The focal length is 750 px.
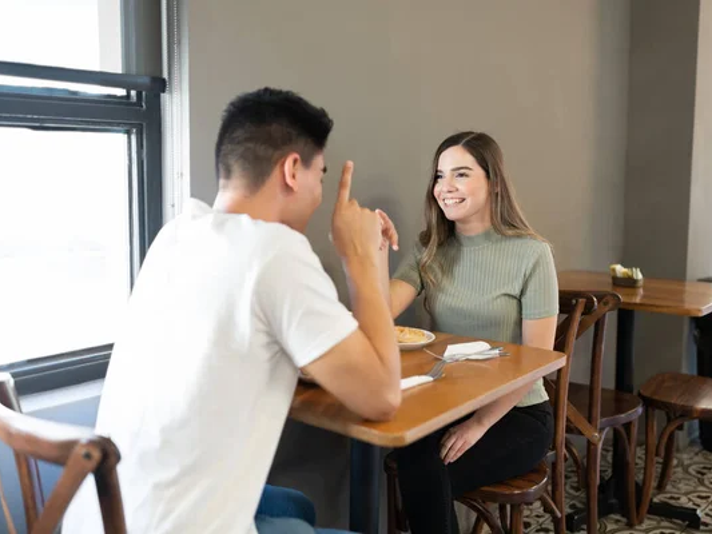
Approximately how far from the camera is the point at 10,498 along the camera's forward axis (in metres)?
1.58

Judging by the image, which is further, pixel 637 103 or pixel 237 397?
pixel 637 103

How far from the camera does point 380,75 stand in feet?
7.96

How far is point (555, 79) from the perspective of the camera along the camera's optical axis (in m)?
3.37

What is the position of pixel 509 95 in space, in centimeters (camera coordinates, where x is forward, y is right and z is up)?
(308, 63, 71)

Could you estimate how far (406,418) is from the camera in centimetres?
135

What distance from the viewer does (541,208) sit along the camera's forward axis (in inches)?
131

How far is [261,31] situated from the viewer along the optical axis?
6.61 ft

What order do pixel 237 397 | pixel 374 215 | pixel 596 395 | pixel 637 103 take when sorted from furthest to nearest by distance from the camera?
pixel 637 103, pixel 596 395, pixel 374 215, pixel 237 397

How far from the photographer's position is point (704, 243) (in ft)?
13.2

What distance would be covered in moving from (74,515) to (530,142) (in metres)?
2.51

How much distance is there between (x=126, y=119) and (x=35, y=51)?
0.83 ft

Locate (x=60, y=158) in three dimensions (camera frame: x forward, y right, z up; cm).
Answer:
(176, -69, 26)

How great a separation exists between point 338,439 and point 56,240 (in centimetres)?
109

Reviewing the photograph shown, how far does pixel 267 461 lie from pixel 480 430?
87 centimetres

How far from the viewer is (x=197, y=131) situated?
188 cm

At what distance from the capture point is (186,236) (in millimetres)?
1289

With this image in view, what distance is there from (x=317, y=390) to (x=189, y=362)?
41cm

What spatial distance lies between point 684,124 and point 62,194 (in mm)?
3195

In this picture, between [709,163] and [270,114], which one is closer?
[270,114]

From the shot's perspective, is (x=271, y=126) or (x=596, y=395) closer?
(x=271, y=126)

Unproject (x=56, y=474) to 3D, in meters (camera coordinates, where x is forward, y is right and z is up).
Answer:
(1.64, -0.65, -0.45)

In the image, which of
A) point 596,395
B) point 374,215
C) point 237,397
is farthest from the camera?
point 596,395
